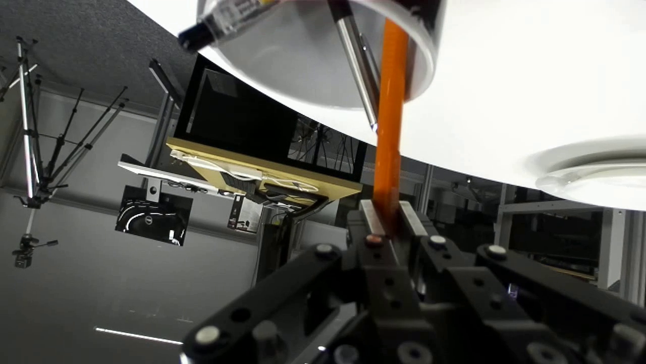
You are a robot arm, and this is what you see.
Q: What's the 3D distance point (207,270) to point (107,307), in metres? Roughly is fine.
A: 1.00 m.
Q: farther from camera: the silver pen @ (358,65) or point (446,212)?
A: Point (446,212).
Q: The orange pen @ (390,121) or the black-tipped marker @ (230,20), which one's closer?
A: The black-tipped marker.
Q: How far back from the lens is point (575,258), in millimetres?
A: 1883 mm.
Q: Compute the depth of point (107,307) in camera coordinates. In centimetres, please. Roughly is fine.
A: 342 cm.
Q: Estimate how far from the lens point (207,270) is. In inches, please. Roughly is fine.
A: 142 in.
